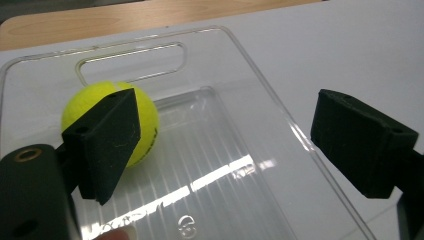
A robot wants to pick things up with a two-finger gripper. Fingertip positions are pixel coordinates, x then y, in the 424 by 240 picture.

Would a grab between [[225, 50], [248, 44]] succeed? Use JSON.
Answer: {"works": true}

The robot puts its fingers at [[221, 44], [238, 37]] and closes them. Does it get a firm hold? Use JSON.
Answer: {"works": true}

